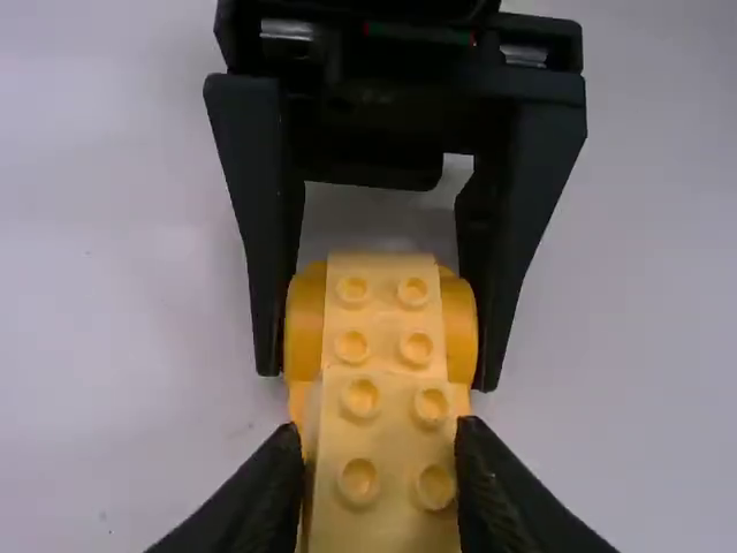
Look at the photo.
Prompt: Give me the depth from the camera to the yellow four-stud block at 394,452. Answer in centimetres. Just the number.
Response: 8.7

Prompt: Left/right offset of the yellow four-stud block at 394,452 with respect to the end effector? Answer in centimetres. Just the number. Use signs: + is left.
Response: -0.3

